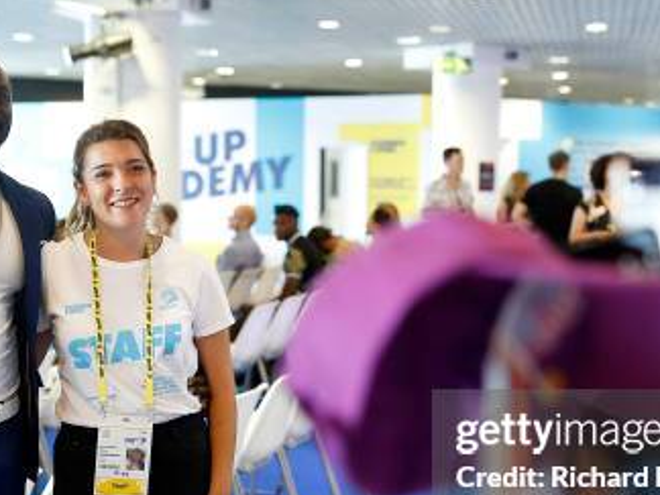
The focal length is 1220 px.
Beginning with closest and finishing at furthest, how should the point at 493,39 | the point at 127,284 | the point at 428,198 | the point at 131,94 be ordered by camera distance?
1. the point at 127,284
2. the point at 428,198
3. the point at 131,94
4. the point at 493,39

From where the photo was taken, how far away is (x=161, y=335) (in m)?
2.59

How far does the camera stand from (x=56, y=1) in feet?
40.6

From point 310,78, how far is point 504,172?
5435 millimetres

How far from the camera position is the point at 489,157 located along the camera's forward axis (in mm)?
15143

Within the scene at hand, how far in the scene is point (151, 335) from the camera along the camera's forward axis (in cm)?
258

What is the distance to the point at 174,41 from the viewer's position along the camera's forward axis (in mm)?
11323

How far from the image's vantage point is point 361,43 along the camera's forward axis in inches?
617

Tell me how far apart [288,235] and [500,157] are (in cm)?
762

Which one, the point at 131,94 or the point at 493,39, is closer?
the point at 131,94

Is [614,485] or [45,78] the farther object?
[45,78]

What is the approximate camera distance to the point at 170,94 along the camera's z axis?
437 inches

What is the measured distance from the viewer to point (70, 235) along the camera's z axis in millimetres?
2696

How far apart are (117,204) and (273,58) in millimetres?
15517

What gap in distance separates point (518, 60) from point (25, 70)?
358 inches

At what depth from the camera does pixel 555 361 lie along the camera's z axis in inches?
18.9

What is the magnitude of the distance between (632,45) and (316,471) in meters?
10.2

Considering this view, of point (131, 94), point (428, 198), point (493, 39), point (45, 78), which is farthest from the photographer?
point (45, 78)

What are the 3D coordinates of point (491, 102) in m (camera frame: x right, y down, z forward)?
(2.01, -1.79, 15.23)

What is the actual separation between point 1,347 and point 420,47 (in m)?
13.9

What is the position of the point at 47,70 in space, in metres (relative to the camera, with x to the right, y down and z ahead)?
(-4.80, -3.01, 20.84)

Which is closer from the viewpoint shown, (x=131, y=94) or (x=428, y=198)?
(x=428, y=198)

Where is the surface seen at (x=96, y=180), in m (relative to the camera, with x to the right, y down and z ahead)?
(-0.50, -0.14, 2.63)
